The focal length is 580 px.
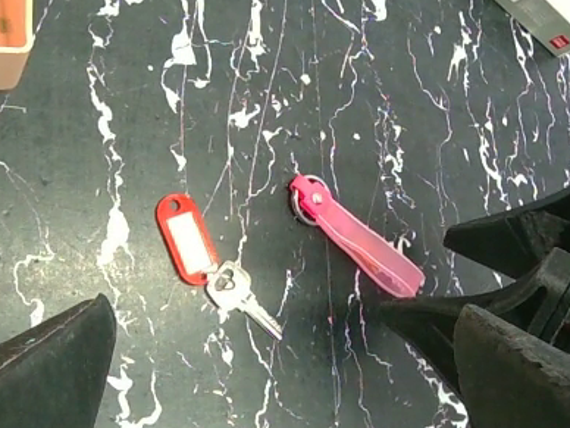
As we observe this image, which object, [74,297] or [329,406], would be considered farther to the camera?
[329,406]

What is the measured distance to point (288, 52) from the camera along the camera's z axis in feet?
1.167

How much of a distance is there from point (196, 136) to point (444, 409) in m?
0.235

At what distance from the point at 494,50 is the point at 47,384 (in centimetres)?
44.7

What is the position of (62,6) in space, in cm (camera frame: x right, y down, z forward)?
(-10.9, -10.2, 28.7)

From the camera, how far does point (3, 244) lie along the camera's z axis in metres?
0.253

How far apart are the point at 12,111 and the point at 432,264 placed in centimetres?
26.9

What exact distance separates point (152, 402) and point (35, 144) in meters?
0.133

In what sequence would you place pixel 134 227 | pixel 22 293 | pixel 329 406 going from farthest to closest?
pixel 329 406 → pixel 134 227 → pixel 22 293

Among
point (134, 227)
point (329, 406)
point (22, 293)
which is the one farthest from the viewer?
point (329, 406)

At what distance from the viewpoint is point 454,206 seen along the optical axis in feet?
1.344

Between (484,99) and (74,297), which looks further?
(484,99)

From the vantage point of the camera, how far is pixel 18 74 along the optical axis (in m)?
0.254

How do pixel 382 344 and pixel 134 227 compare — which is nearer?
pixel 134 227

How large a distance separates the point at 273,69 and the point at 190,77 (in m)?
0.055

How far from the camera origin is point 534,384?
0.321 ft

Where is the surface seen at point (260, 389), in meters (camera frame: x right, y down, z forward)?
(-0.013, 0.094, 0.305)

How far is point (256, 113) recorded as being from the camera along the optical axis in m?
0.335

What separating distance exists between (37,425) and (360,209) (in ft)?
0.914

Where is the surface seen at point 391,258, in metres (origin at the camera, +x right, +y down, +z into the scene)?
(0.065, 0.027, 0.351)

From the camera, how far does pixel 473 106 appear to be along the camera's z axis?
44.0 centimetres

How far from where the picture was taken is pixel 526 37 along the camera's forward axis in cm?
49.4

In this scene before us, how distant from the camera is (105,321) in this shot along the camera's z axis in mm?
142
